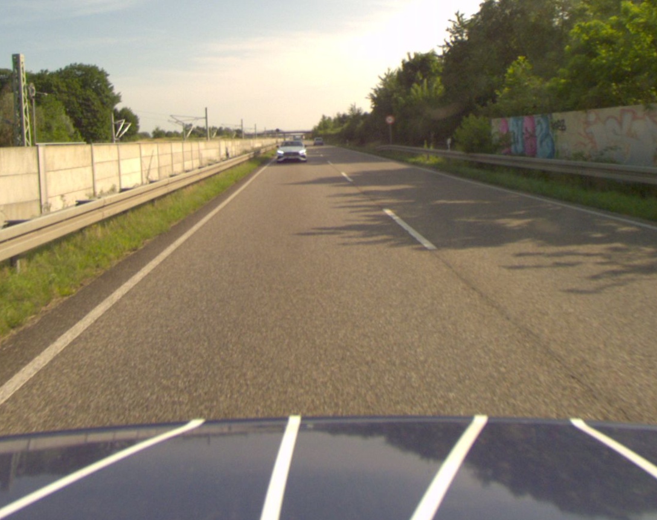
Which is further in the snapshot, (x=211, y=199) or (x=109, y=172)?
(x=109, y=172)

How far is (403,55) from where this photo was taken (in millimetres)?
50432

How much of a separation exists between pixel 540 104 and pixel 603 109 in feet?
16.1

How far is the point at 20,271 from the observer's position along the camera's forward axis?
21.1ft

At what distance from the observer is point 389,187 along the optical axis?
51.8 ft

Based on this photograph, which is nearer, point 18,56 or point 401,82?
point 18,56

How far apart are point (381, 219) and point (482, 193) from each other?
443 cm

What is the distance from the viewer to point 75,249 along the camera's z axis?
7663mm

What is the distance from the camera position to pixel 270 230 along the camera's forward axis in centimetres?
1009

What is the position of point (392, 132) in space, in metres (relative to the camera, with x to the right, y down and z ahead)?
(7.04, -14.27, 60.55)

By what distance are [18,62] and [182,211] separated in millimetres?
15674

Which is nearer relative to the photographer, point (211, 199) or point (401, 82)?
point (211, 199)

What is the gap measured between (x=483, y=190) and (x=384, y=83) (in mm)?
53068

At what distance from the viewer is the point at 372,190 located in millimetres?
15045

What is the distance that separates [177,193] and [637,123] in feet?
38.7

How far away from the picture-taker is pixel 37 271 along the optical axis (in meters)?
6.98

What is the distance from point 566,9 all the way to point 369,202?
33019mm

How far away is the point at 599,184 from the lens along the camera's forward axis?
1283cm

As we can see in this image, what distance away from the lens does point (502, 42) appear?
41.2 meters

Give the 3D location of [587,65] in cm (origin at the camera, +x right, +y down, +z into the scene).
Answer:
(796, -598, 1662)

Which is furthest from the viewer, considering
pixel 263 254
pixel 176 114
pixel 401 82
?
pixel 176 114

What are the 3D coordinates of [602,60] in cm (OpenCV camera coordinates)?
(745, -541, 1466)

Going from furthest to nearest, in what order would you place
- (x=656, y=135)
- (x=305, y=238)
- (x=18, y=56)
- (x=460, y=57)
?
(x=460, y=57) > (x=18, y=56) > (x=656, y=135) > (x=305, y=238)
